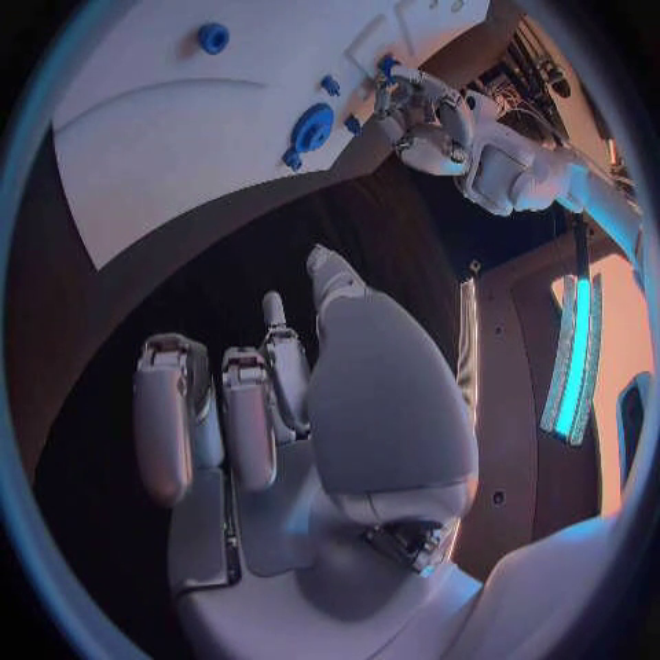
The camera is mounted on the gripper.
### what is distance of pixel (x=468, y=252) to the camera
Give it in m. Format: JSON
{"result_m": 1.962}

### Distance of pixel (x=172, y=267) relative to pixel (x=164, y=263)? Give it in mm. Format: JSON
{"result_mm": 22}

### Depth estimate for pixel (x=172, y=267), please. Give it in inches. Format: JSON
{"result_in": 7.5}

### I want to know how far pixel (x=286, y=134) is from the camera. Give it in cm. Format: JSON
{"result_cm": 16.2}

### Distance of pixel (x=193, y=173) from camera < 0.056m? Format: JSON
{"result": false}

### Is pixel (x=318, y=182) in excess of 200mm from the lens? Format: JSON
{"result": true}

